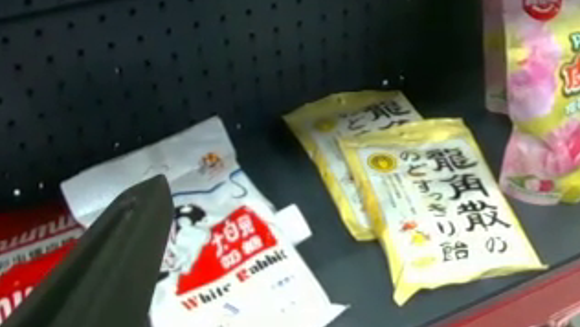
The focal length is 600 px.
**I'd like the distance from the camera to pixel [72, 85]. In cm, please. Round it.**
55 cm

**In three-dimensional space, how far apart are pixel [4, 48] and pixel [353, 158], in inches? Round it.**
12 in

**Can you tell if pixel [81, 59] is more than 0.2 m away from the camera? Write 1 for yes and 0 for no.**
1

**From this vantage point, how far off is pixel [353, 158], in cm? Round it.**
56 cm

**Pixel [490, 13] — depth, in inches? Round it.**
24 in

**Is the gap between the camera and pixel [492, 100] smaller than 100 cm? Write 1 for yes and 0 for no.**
1

